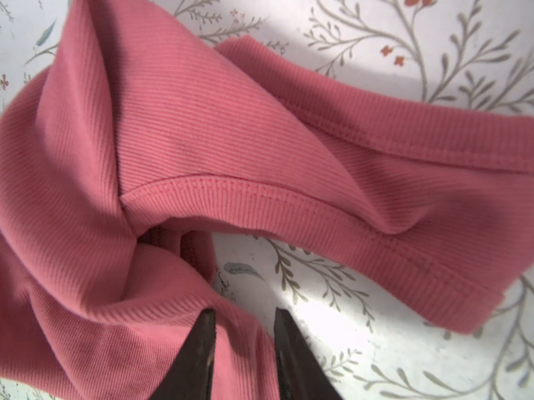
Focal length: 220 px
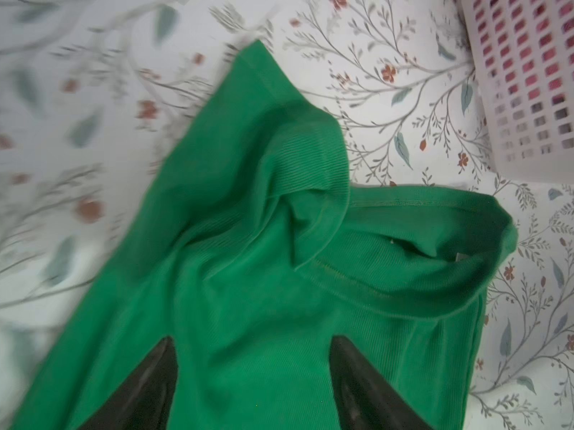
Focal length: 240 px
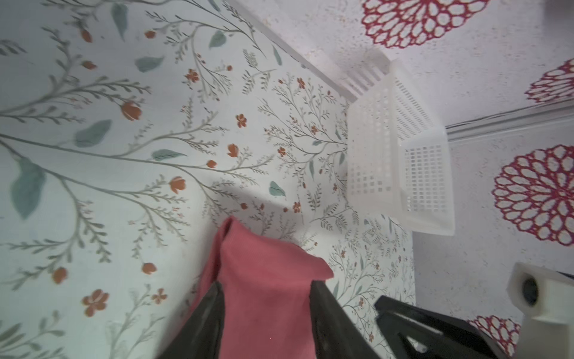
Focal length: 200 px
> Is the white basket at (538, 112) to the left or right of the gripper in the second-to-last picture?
right
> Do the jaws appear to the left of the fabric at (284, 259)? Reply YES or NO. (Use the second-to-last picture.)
YES
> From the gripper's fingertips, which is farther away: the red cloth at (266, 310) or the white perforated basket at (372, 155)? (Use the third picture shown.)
the white perforated basket
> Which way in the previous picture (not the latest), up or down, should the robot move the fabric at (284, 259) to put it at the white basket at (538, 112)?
up
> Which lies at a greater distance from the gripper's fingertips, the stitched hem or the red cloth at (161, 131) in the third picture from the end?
the red cloth
